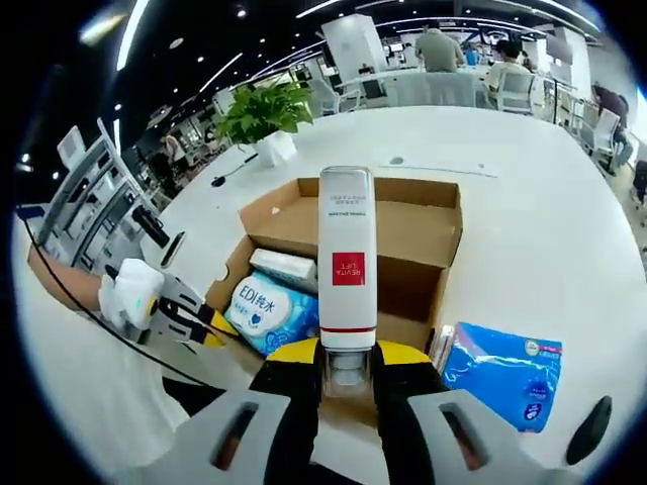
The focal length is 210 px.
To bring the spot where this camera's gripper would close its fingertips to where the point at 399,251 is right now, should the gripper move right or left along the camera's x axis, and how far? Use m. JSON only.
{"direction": "right", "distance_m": 0.052}

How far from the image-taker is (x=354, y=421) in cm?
18.4

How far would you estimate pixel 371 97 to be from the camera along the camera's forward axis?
11.248ft

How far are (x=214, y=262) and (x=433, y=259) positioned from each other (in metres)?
0.492

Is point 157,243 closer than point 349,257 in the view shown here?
No

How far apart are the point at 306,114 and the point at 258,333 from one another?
71.5 centimetres

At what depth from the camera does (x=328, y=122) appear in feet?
3.123

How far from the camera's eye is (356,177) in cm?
9.8

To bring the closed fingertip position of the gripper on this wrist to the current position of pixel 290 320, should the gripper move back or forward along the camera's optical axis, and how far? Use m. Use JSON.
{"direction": "forward", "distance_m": 0.110}

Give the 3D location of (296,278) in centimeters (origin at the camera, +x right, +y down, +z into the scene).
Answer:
(-5.4, 4.0, 27.0)

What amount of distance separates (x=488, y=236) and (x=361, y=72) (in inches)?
206.57

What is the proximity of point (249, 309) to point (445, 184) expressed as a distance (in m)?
0.327

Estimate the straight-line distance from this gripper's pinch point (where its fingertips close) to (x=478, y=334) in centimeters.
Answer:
12.3

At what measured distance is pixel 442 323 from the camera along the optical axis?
0.743 ft

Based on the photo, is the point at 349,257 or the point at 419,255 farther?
the point at 419,255

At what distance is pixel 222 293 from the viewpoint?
0.284 metres

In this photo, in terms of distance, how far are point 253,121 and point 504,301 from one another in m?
0.759

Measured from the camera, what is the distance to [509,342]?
13.4 centimetres

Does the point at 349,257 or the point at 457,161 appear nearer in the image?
the point at 349,257

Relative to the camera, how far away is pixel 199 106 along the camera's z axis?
4.122 metres

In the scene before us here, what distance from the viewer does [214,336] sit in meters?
0.238

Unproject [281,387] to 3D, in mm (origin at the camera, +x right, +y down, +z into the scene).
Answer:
(-20, 51, 63)

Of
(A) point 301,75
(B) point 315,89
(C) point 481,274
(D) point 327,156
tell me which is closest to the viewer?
(C) point 481,274

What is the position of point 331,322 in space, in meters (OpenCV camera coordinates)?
(-0.003, 0.035, 0.095)

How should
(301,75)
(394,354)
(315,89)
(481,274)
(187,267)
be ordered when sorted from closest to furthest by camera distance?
(394,354) < (481,274) < (187,267) < (315,89) < (301,75)

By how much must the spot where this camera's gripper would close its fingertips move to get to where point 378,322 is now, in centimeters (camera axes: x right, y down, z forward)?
(3.9, 4.0, 12.7)

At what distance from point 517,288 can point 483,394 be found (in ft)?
0.551
